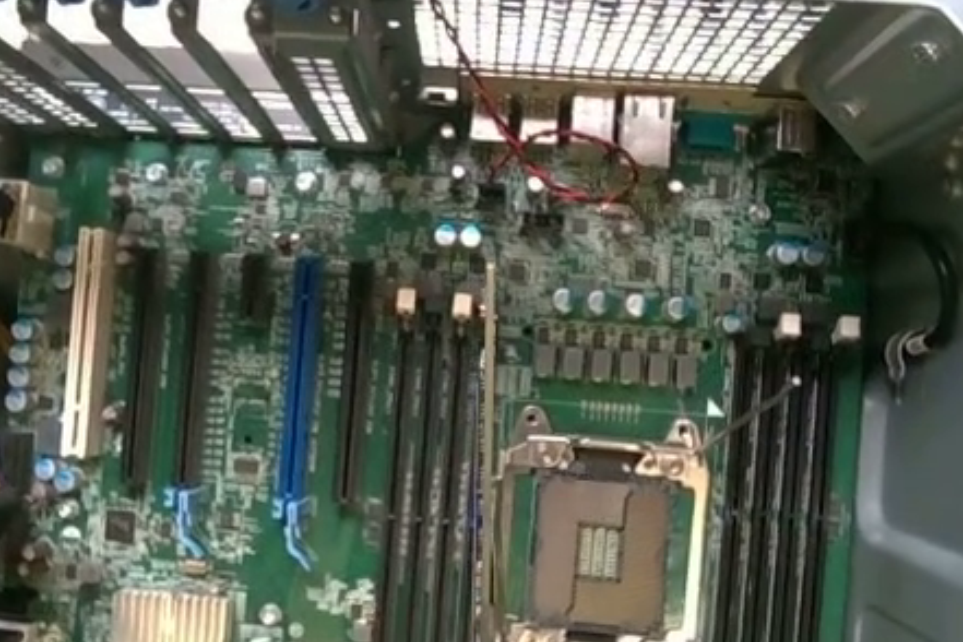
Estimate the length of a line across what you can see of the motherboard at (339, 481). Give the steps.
Real span: about 31.0 cm
Edges: (34, 501), (854, 449)
Apparent span = sqrt((854 - 34)^2 + (501 - 449)^2) = 822 px
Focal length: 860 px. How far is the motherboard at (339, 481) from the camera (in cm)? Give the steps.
Depth = focal length * real span / apparent span = 860 * 31.0 / 822 = 32.4 cm
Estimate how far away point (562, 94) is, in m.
0.300
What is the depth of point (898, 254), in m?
0.296
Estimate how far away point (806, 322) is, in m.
0.308
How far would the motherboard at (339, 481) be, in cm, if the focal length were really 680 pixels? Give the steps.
Depth = focal length * real span / apparent span = 680 * 31.0 / 822 = 25.6 cm
